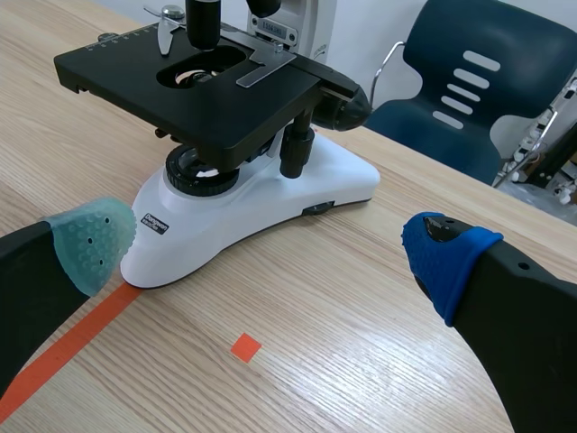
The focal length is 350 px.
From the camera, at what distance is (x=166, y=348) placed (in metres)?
0.285

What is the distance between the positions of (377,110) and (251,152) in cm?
107.9

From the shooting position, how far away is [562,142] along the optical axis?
1.505m

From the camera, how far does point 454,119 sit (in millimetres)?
1196

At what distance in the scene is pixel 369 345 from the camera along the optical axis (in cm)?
31.9

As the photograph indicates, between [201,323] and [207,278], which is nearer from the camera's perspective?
[201,323]

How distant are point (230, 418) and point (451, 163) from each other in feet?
3.286

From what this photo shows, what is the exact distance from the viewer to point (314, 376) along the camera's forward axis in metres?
0.292

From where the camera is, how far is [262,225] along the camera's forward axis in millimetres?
356

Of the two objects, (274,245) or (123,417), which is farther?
(274,245)

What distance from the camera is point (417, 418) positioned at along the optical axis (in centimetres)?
28.4

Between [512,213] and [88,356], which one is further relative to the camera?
[512,213]

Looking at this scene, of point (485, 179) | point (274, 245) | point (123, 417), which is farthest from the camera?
point (485, 179)

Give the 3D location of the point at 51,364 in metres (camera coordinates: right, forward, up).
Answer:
(-0.183, 0.262, -0.113)

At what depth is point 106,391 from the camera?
0.843ft

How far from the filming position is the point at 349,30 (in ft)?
3.781

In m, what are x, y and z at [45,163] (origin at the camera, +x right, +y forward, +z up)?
(-0.279, 0.391, 0.057)

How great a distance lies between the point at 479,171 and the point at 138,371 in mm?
1068

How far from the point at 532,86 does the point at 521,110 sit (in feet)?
0.260

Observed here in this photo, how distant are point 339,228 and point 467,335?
31.5 centimetres

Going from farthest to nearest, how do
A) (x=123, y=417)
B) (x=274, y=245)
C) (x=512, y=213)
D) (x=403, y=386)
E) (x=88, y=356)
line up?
(x=512, y=213)
(x=274, y=245)
(x=403, y=386)
(x=88, y=356)
(x=123, y=417)

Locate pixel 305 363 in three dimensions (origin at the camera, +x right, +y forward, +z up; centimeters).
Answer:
(0.9, 29.7, -12.6)

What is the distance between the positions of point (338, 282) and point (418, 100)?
1066 mm
